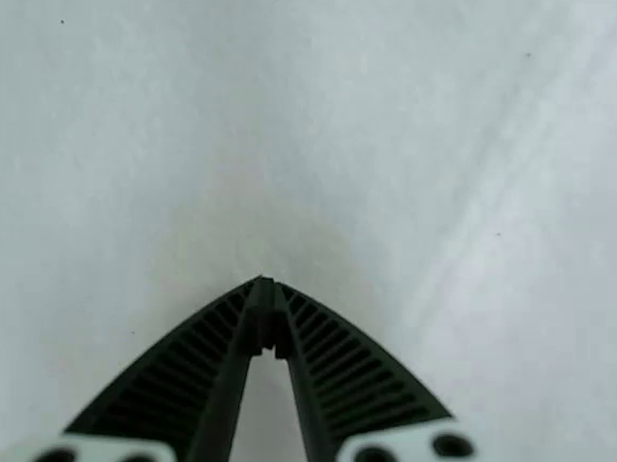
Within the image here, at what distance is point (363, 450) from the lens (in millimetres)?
74

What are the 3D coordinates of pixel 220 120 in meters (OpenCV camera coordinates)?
(-0.029, -0.037, 0.161)

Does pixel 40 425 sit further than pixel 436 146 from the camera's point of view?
Yes

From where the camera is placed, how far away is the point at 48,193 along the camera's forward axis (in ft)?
0.60

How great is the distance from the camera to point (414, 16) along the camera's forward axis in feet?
0.47

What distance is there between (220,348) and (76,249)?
0.10 m

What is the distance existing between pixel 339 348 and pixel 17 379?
0.459ft

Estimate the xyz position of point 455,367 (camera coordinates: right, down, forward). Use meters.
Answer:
(0.039, 0.036, 0.131)

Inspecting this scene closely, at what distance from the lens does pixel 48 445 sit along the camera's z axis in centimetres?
7.2

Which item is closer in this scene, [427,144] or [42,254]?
[427,144]

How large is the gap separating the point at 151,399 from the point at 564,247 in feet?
0.34

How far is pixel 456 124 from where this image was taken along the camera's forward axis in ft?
0.45

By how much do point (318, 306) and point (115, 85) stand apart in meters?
0.12

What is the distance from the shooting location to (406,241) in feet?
0.45

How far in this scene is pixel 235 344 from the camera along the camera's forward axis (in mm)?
103

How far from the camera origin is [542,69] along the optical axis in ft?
0.43

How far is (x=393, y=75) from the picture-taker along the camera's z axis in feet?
0.47

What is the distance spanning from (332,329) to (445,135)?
0.215 ft

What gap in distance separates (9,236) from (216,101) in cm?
9.9

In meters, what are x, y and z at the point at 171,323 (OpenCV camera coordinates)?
(-0.045, 0.030, 0.160)

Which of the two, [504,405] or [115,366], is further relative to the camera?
[115,366]
